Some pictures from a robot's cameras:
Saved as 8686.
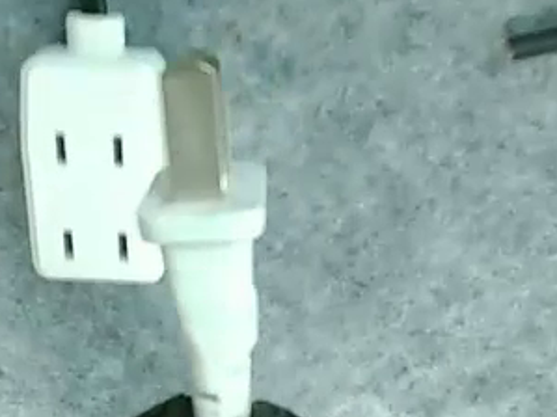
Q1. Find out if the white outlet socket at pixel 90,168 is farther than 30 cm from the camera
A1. no

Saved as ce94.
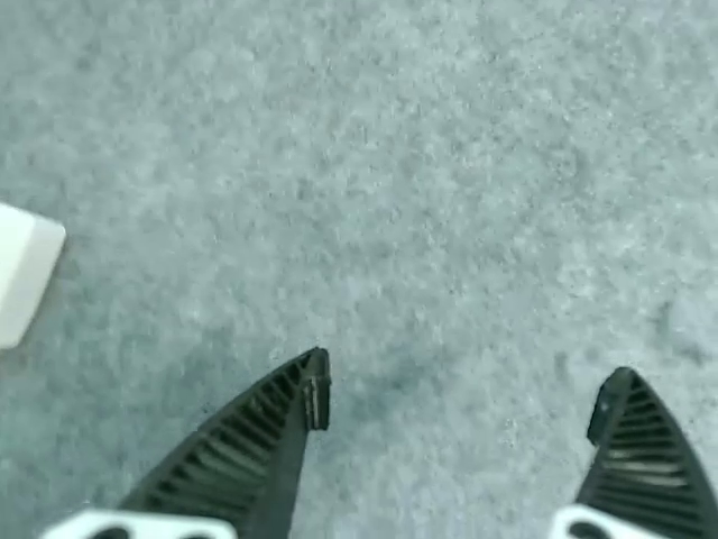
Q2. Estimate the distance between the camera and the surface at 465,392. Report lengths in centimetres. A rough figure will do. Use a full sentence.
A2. The surface at 465,392 has a depth from the camera of 17 cm.

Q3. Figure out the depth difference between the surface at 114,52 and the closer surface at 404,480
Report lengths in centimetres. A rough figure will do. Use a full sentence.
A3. From the camera, the surface at 114,52 is more distant than the surface at 404,480 by 3 cm.

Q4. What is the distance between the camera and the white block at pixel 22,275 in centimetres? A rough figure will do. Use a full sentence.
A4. From the viewpoint of this photo, the white block at pixel 22,275 is 17 cm away.

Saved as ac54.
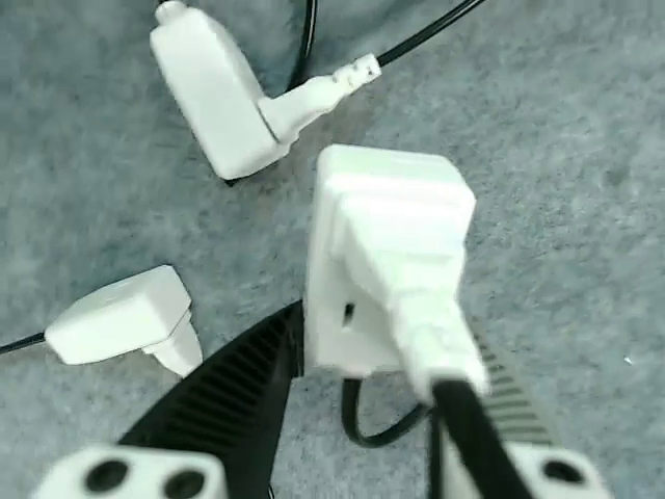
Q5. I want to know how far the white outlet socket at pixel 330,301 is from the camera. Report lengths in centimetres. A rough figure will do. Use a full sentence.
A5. The white outlet socket at pixel 330,301 sits 11 cm from the camera.

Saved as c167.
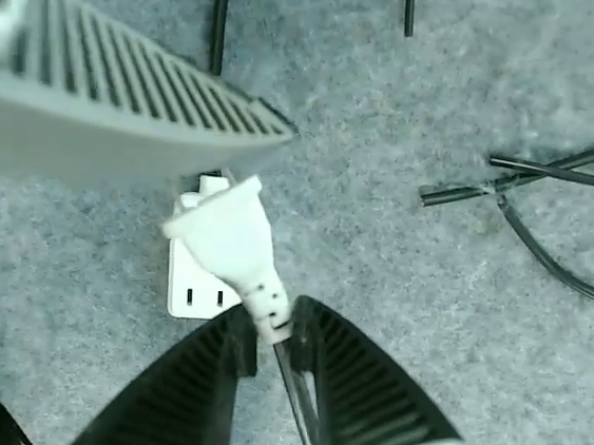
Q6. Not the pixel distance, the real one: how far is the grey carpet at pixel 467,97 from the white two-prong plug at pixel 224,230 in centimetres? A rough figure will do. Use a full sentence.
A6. The distance separating the grey carpet at pixel 467,97 and the white two-prong plug at pixel 224,230 is roughly 13 cm.

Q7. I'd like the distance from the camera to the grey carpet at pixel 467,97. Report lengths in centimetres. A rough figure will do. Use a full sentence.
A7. The grey carpet at pixel 467,97 sits 19 cm from the camera.

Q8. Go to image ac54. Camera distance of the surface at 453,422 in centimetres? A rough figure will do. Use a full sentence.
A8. The surface at 453,422 appears at a camera distance of 7 cm.

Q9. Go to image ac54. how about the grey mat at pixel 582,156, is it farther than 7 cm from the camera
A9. yes

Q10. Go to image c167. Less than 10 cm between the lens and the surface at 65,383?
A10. no

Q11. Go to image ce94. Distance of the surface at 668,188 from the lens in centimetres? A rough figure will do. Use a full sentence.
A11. Looking through the camera, the surface at 668,188 is about 18 cm away.

